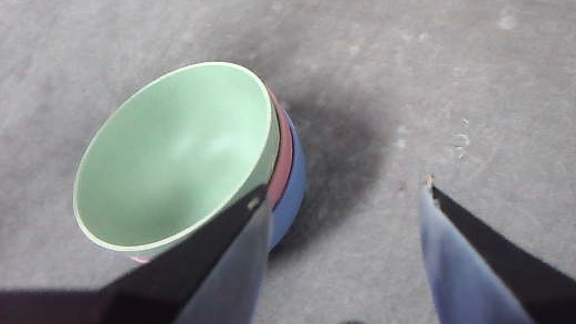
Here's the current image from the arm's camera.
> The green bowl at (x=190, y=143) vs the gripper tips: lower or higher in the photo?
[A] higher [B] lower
[A] higher
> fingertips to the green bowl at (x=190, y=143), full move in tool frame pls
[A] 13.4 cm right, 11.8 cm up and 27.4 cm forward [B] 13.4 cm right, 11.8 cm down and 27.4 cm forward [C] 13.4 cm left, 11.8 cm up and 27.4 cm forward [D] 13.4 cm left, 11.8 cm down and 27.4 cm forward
[D] 13.4 cm left, 11.8 cm down and 27.4 cm forward
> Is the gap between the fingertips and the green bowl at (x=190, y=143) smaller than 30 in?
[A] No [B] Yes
[B] Yes
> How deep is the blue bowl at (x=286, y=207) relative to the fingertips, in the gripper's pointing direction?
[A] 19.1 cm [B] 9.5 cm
[A] 19.1 cm
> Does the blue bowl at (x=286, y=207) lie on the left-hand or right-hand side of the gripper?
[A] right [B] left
[B] left
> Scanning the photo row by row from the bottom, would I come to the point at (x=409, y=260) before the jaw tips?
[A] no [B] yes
[B] yes
